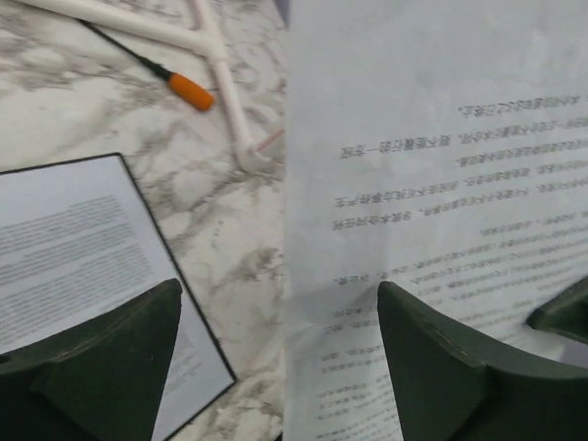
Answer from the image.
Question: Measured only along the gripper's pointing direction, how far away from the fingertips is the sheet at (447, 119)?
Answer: Around 3.1 cm to go.

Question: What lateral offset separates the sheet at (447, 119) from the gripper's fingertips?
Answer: 5.7 cm right to line up with the sheet at (447, 119).

